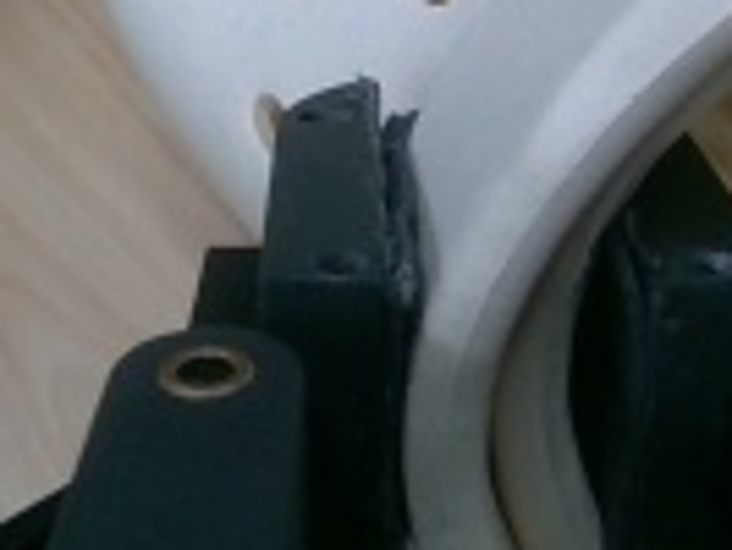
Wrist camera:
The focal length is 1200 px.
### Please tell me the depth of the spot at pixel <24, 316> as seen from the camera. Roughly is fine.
25 cm

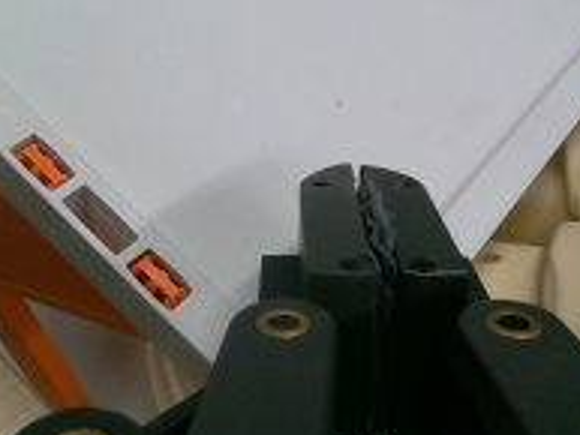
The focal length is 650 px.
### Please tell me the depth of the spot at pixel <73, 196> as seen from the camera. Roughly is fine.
10 cm

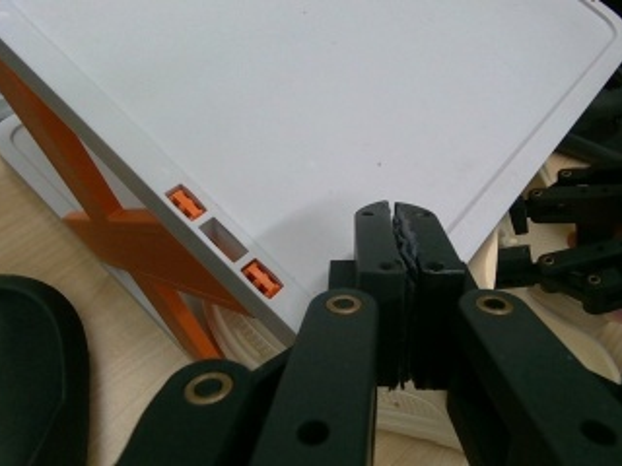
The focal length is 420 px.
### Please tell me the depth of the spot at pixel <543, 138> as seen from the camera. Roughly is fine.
15 cm

